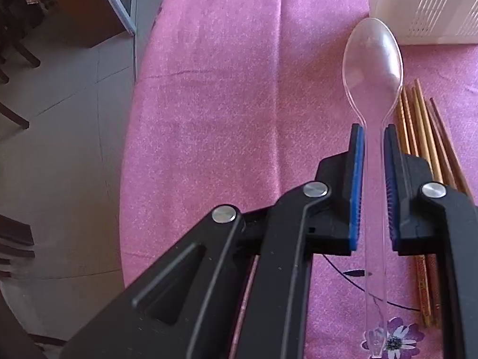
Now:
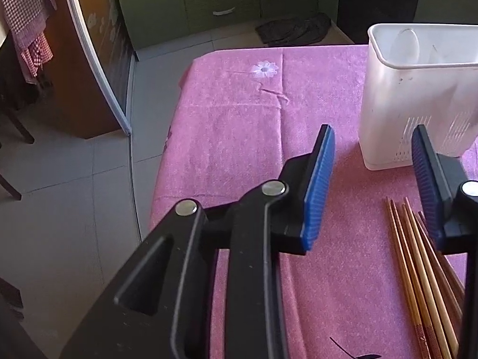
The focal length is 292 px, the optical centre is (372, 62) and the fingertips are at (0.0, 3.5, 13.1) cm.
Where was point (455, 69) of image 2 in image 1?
out of view
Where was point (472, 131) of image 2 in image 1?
out of view
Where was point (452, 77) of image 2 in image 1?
out of view
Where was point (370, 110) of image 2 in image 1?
out of view
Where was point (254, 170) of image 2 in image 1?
[246, 41]
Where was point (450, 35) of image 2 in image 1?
out of view
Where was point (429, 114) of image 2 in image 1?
out of view
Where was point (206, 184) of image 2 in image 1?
[193, 59]
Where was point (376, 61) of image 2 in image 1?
out of view
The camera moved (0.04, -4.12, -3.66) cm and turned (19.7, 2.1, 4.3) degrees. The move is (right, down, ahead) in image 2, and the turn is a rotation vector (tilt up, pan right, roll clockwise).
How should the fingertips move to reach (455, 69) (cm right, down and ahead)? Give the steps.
Same point in image 1: out of view, so can't triangulate
Estimated depth ≈ 23.2 cm
Right of the camera ≈ 6.9 cm
Down from the camera ≈ 0.5 cm
From the fingertips = (right, down, depth) − fingertips = (6.9, 0.5, 23.2) − (0.0, 3.5, 13.1) = (6.9, -3.0, 10.1) cm
Between the fingers? no
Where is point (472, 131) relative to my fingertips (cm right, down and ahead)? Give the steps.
Same point in image 1: out of view, so can't triangulate
Estimated depth ≈ 30.9 cm
Right of the camera ≈ 11.3 cm
Down from the camera ≈ 7.7 cm
From the fingertips = (right, down, depth) − fingertips = (11.3, 7.7, 30.9) − (0.0, 3.5, 13.1) = (11.3, 4.2, 17.8) cm
Between the fingers? no
